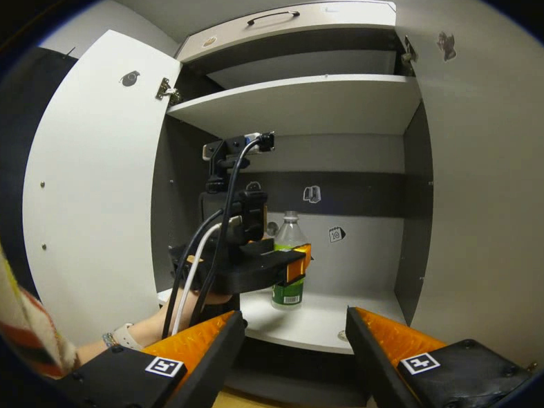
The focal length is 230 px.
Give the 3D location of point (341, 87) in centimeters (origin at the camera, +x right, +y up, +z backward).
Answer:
(10.5, 21.4, -29.4)

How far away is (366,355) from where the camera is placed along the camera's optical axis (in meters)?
0.082

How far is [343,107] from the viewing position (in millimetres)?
363

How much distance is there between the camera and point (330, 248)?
0.486m

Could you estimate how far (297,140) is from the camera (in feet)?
1.765

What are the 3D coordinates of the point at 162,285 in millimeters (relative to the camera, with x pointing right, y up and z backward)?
(-242, -195, -406)

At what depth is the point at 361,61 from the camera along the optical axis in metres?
0.382

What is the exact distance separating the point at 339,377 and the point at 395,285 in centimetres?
29.3

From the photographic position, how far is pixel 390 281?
428mm

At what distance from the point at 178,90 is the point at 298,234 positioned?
445 millimetres

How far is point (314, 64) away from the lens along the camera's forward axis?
432 millimetres

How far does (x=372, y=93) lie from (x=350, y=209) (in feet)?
0.942

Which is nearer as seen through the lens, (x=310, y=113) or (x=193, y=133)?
(x=310, y=113)

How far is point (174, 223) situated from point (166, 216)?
31 millimetres

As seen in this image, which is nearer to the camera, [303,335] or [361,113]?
[303,335]

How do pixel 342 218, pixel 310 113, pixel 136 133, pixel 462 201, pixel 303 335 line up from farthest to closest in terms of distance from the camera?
pixel 342 218, pixel 310 113, pixel 136 133, pixel 303 335, pixel 462 201

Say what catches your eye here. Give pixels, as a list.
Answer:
- striped sleeve [19,305]

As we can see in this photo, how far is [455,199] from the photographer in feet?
0.507
